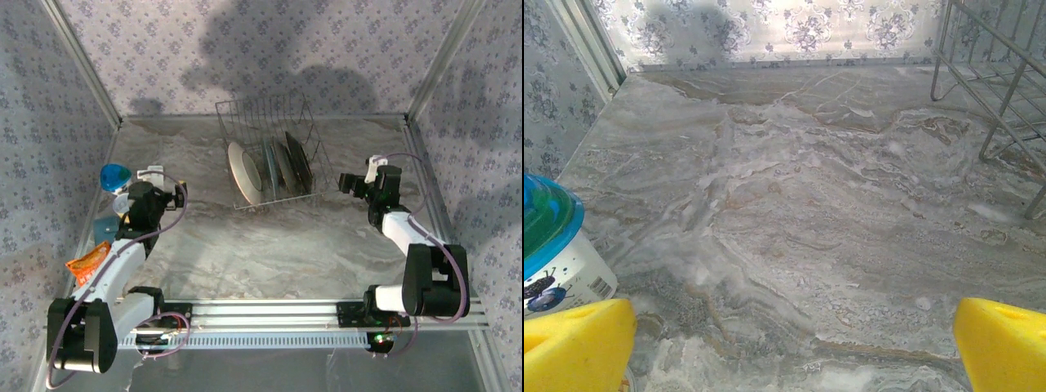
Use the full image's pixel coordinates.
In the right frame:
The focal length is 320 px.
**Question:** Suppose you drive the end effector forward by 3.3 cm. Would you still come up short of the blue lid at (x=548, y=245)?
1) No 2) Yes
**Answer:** 2) Yes

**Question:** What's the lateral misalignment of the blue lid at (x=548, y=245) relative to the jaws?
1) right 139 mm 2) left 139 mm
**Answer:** 2) left 139 mm

